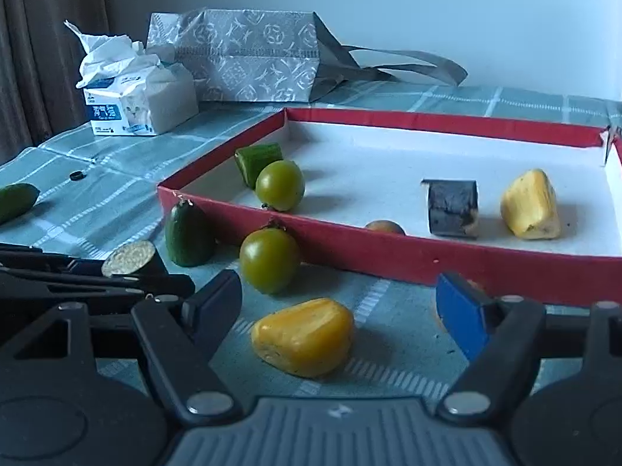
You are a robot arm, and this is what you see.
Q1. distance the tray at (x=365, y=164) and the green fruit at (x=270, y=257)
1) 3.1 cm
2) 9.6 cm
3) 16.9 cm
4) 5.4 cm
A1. 3)

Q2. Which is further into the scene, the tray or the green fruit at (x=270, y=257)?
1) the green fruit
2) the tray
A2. 2)

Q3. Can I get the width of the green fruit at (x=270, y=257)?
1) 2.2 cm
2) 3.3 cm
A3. 2)

